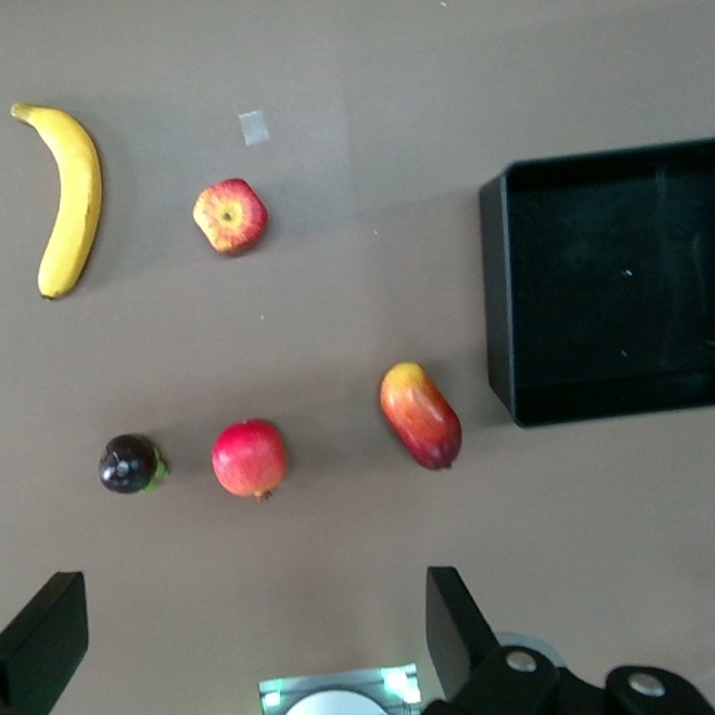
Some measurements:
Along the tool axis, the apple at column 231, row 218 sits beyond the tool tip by 386 mm.
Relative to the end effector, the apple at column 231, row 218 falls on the left.
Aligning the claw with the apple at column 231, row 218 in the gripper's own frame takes 51 mm to the left and 164 mm up.
